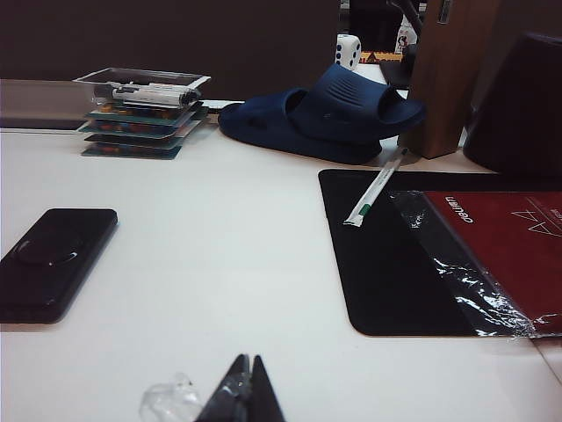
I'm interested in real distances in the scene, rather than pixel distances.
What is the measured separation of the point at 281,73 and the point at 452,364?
0.580 m

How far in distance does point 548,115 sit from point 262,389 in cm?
57.9

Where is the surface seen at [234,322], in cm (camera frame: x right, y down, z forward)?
(-4.0, 8.6, 30.5)

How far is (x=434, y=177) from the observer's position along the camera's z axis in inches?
20.99

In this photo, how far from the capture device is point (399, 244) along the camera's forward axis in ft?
1.298

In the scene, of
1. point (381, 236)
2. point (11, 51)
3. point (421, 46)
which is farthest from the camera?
point (11, 51)

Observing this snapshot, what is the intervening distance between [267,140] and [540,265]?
384 mm

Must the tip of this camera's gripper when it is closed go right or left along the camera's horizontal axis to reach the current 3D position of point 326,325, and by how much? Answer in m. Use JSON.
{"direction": "right", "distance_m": 0.040}

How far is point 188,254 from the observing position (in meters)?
0.376

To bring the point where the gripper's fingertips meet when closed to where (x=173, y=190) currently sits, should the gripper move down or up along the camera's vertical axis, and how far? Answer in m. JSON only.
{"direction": "up", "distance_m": 0.061}

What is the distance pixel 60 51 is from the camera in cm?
69.8

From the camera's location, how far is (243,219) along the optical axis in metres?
0.432

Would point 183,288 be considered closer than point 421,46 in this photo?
Yes

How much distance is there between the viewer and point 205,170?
21.08 inches

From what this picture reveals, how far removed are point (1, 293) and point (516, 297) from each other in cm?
40.7

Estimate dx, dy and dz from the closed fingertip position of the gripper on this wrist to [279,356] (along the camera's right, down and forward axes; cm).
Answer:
(0.4, 6.5, 18.4)

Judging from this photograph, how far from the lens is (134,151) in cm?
57.3

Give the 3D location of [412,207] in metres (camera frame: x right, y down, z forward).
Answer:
(0.144, -0.002, 0.457)

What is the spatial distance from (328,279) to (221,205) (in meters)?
0.167

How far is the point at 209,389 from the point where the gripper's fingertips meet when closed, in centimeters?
18.2

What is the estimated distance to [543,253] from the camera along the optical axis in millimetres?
386

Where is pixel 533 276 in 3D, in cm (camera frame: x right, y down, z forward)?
(21.9, 5.9, 35.6)

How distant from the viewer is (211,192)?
0.484 m

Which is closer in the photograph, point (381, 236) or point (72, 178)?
point (381, 236)

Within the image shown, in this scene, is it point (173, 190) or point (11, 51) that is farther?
point (11, 51)

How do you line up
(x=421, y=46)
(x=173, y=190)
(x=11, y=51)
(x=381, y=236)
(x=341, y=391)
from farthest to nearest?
1. (x=11, y=51)
2. (x=421, y=46)
3. (x=173, y=190)
4. (x=381, y=236)
5. (x=341, y=391)

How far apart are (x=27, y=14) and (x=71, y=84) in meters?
0.129
